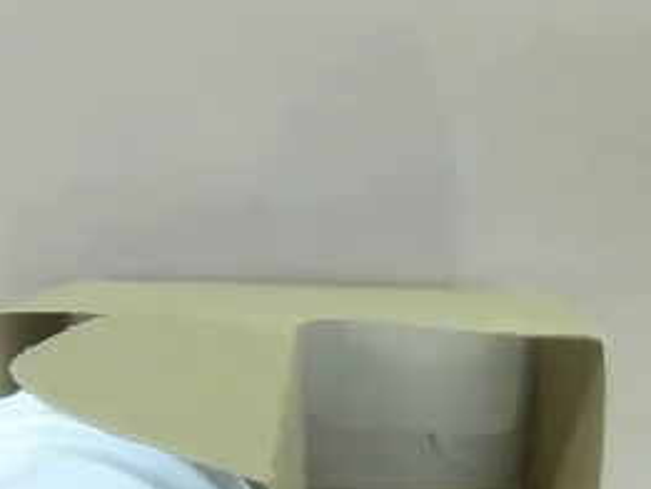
**Is the point at x=642, y=83 out past 8 inches from the camera?**
yes

**Can you measure the point at x=549, y=28 to the point at x=83, y=46, in inches? Digits only.**
8.7

**The point at x=627, y=382 is how far from the camera, in inches? Digits only.**
16.7

**Would the point at x=372, y=245 be more than 7.6 inches from the camera in this shot?**
yes

**Quick check: how far is the point at x=617, y=325 from the point at x=372, y=245, in inches? Digits only.**
5.0

